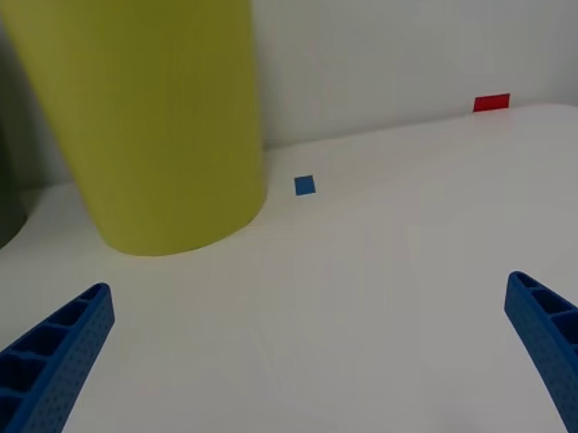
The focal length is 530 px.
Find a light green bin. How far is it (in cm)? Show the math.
Position in the image: (150, 112)
Edges: (48, 121), (257, 90)
Apparent span = sqrt((257 - 48)^2 + (121 - 90)^2) = 211 px
Real span ≈ 16.3 cm
Distance from the camera = focal length * real span / apparent span = 530 * 16.3 / 211 = 40.9 cm
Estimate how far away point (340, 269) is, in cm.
39.0
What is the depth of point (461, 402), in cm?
27.4
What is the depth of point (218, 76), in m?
0.40
